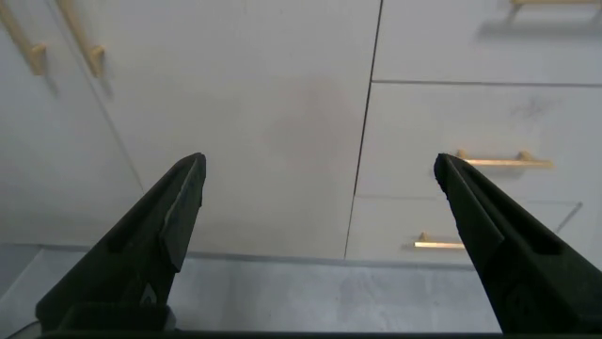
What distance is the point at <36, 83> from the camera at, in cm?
40.0 cm.
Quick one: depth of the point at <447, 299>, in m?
0.709 m.
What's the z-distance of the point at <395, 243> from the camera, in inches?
23.7 in.
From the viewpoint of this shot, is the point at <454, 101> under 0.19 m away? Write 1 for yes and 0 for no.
0
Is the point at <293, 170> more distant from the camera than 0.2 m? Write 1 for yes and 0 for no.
1
